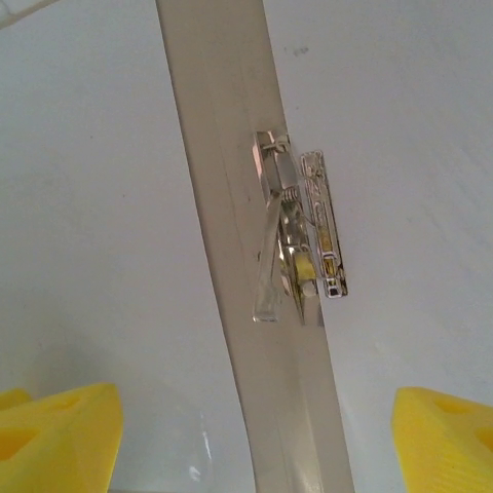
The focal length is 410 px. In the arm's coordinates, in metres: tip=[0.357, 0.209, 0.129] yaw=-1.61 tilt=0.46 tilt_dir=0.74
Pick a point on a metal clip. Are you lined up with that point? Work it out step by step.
Metal clip: at (301, 231)
Going straight down, the gripper lands at: (334, 297)
Error right in the image ≈ -0.016 m
Error up in the image ≈ 0.032 m
Image right, in the arm's axes = (cos(yaw), sin(yaw)) = (cos(-1.61), sin(-1.61)) = (-0.039, -0.999)
Image up, in the arm's axes = (-sin(yaw), cos(yaw)) = (0.999, -0.039)
Move = error right × image right + error up × image up = -0.016 × (-0.039, -0.999) + 0.032 × (0.999, -0.039) = (0.033, 0.015) m
New position = tip + move = (0.357, 0.209) + (0.033, 0.015) = (0.390, 0.224) m
Distance to move = √(0.033² + 0.015²) = 0.036 m
Lined up (within 0.02 m)? 0.036 ≥ 0.02, so no
